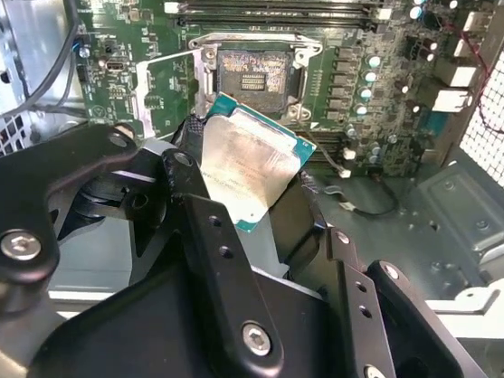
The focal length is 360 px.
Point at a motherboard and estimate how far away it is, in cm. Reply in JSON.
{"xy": [353, 56], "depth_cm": 27.8}
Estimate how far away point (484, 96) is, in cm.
25.6
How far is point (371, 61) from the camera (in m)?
0.273
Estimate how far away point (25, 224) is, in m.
0.064
